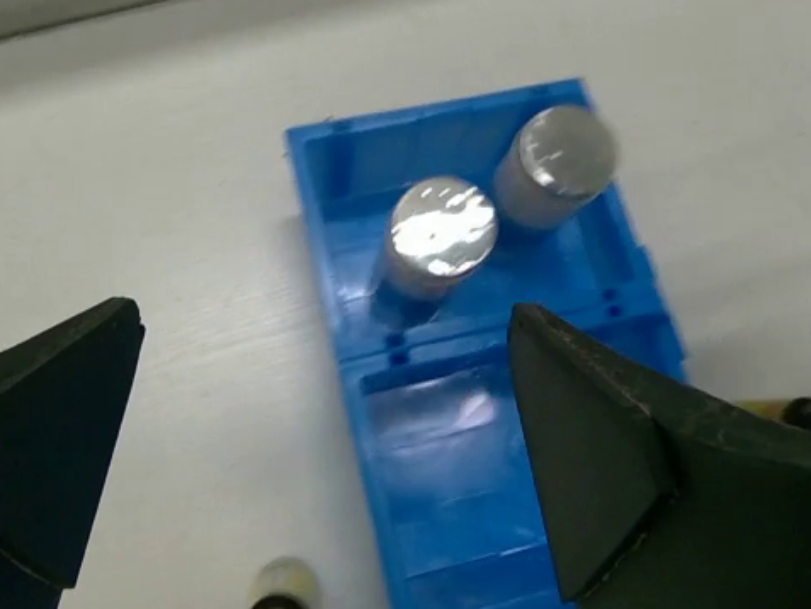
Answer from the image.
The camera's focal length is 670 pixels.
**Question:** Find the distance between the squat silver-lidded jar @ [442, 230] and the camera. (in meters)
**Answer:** ~0.364 m

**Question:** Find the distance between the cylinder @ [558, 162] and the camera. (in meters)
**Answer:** ~0.380 m

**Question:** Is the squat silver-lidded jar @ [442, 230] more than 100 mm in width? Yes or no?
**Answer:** no

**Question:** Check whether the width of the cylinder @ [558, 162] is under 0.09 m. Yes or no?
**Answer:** yes

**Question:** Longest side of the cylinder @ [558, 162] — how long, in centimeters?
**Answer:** ~8.4 cm

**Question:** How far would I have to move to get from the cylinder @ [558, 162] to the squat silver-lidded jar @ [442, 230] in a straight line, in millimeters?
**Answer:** ~80 mm

